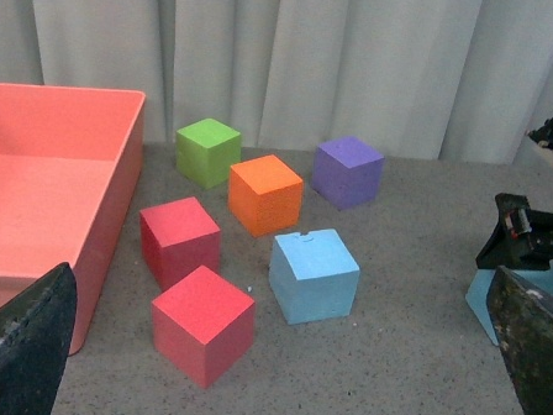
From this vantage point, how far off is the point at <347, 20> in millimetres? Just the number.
627
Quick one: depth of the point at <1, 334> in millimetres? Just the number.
73
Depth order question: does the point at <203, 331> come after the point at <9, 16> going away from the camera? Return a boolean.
False
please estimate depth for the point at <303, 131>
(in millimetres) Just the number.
704
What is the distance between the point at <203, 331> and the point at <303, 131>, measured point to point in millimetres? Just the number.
406
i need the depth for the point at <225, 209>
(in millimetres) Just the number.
591
